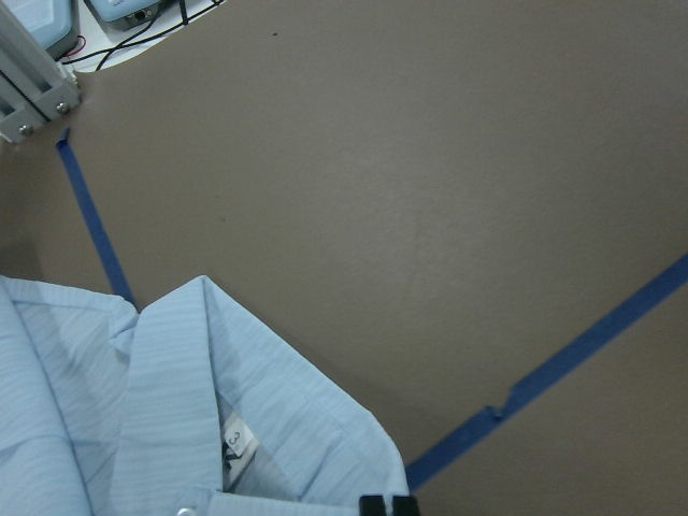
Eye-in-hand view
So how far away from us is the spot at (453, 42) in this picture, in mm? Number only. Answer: 343
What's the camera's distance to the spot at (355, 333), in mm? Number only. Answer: 251
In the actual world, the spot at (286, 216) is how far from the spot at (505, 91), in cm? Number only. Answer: 15.7
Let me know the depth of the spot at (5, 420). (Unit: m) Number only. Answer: 0.242
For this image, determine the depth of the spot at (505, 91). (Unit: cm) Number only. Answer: 31.0
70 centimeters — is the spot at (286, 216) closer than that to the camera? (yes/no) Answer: Yes
